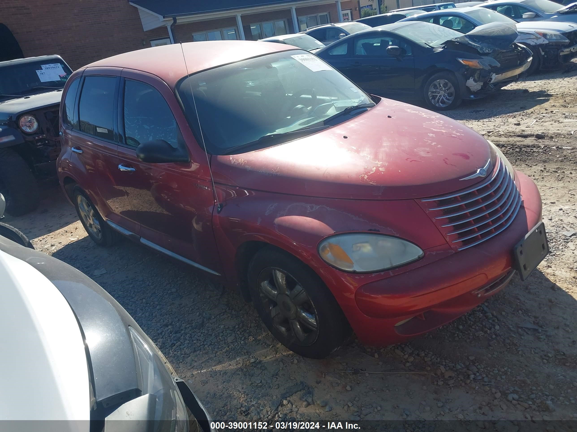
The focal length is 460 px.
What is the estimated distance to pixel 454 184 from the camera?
8.11ft

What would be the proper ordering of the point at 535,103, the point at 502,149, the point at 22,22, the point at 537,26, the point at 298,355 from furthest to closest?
the point at 22,22
the point at 537,26
the point at 535,103
the point at 502,149
the point at 298,355

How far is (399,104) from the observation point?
3.71 meters

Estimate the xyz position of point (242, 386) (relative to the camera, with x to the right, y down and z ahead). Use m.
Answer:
(-0.28, 1.02, 2.73)

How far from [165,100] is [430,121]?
1880 mm

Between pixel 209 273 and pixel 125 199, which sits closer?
pixel 209 273

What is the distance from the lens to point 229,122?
10.2 feet

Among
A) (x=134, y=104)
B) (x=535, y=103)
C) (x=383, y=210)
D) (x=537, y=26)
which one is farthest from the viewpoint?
(x=537, y=26)

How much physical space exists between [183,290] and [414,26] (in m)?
7.51

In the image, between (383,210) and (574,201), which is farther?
(574,201)

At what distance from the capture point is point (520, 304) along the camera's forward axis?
9.86 feet

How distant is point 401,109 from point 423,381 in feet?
6.60

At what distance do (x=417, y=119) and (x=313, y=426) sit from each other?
213 cm

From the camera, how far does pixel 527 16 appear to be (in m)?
11.0

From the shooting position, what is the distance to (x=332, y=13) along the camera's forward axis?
2642 centimetres

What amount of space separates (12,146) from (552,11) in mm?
12382

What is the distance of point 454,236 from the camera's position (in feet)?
7.81

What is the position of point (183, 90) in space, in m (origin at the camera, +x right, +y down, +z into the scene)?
(-0.74, -0.88, 3.20)

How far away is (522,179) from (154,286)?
3.07 m

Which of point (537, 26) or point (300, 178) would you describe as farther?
point (537, 26)

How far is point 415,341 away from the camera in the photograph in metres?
2.87

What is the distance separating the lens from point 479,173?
2.59m

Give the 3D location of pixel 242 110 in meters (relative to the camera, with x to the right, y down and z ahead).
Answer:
(-0.32, -0.73, 3.16)
